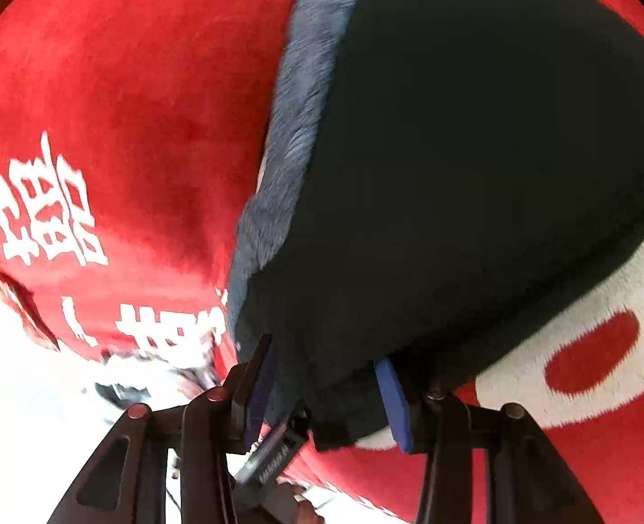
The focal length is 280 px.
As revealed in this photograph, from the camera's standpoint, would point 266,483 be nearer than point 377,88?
No

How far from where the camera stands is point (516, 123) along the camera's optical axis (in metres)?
0.060

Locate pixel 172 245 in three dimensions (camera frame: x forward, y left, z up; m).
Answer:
(0.333, 0.200, 0.023)

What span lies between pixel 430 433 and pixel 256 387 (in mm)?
59

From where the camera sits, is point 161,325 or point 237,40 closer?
point 237,40

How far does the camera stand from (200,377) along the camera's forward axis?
0.726 meters

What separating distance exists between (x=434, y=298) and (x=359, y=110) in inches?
3.12

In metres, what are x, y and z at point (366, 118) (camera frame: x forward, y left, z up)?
(0.100, -0.018, 0.058)

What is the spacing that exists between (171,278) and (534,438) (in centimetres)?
48.0

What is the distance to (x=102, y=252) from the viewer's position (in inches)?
12.28

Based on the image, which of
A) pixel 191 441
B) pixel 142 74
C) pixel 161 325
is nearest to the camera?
pixel 191 441

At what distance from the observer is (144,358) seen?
676 millimetres

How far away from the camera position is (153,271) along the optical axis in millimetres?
378

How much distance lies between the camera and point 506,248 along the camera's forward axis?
0.073 meters

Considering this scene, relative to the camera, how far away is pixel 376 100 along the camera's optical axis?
3.68 inches

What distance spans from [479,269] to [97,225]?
37.9cm

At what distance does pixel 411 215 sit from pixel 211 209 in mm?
251

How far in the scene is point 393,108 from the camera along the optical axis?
3.54 inches

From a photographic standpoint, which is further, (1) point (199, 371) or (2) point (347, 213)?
(1) point (199, 371)

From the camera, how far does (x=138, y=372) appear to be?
25.52 inches

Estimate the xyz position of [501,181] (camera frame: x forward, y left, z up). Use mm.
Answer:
(69, -55, 25)

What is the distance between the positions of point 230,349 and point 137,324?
0.808 ft

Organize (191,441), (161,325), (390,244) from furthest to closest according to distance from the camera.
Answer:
(161,325) > (390,244) > (191,441)
